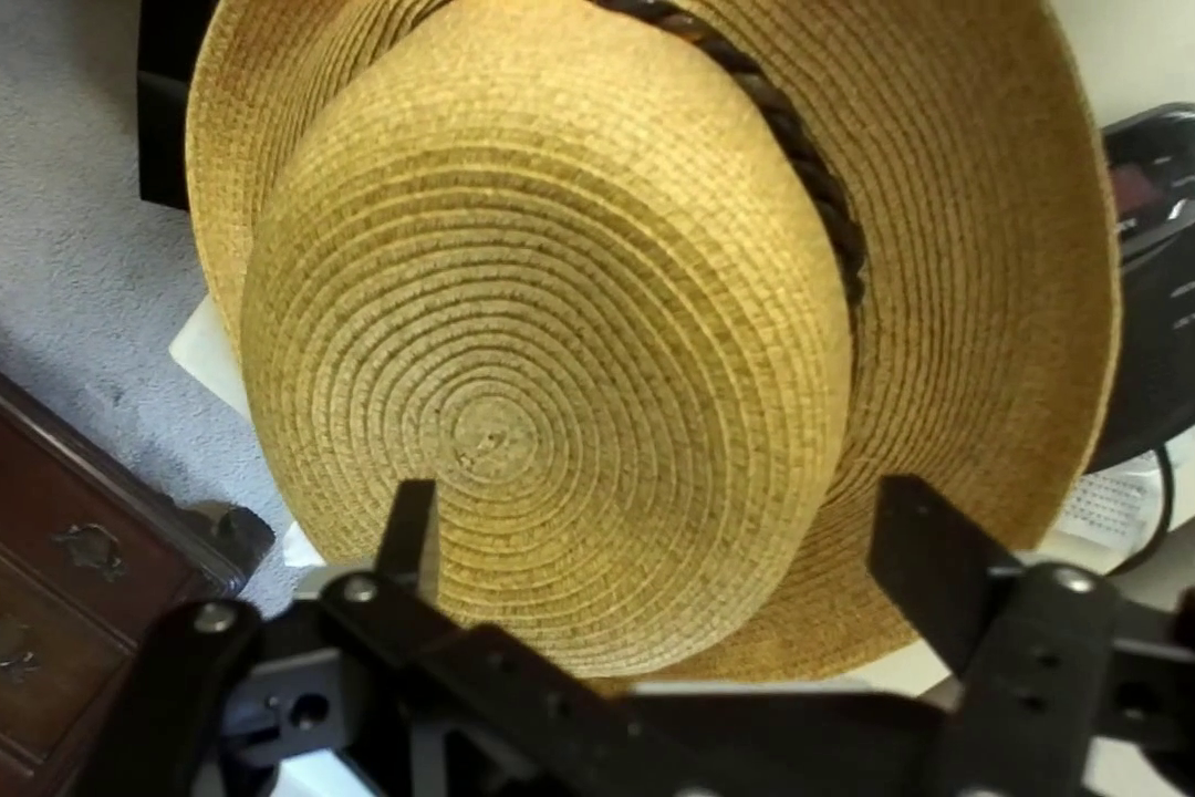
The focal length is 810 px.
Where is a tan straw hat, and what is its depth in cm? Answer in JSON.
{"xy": [530, 239], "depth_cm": 16.3}
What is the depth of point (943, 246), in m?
0.247
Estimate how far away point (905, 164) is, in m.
0.238
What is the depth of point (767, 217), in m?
0.167
